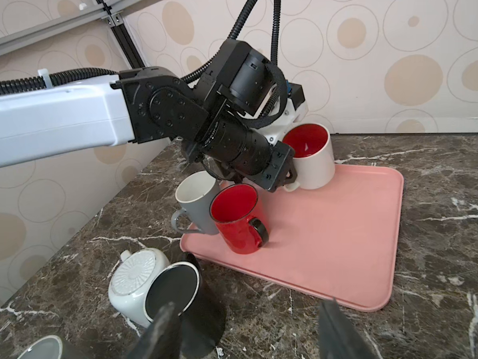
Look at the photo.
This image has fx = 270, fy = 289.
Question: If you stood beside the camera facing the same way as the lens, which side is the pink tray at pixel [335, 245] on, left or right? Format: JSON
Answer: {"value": "right"}

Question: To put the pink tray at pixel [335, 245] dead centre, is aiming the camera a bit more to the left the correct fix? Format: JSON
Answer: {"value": "no"}

